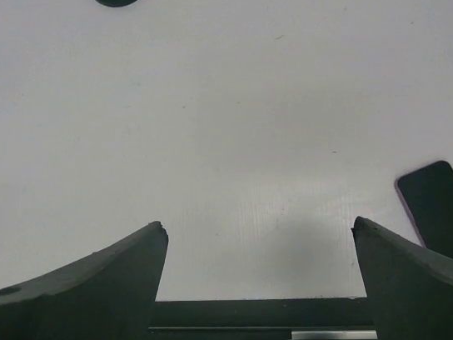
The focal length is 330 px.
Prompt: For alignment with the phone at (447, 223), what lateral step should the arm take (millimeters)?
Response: 222 to the right

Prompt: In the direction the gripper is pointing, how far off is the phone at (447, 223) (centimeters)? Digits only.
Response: 12.8

